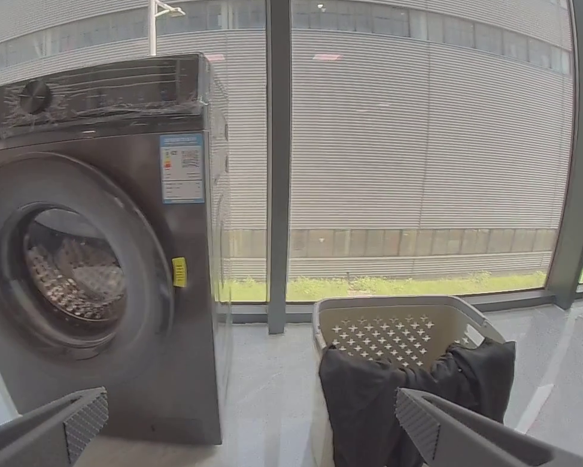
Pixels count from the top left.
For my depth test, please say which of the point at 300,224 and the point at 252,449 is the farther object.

The point at 300,224 is further away.

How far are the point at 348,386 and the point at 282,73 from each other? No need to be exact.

My estimate is 0.87 m.

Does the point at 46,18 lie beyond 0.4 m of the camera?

yep

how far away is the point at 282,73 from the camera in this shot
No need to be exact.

That's 0.91 m.

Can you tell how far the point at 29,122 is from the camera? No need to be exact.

Its depth is about 0.40 m.

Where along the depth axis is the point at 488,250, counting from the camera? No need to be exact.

The camera is 1.34 m from the point at 488,250.

